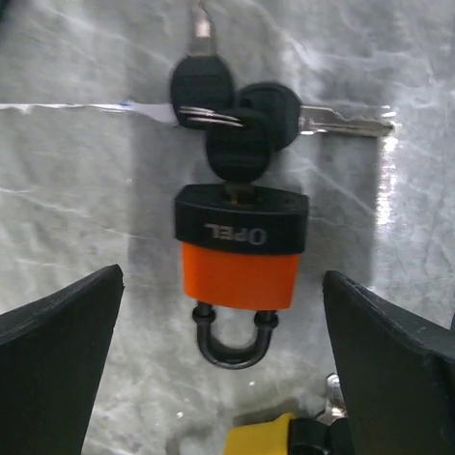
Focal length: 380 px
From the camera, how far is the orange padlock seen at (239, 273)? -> around 13.1 centimetres
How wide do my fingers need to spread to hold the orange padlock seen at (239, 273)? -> around 4.0 centimetres
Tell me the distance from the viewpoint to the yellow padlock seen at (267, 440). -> around 16.7 centimetres
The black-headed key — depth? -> around 12.0 centimetres
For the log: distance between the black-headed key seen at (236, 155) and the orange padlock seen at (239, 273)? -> around 4.0 centimetres
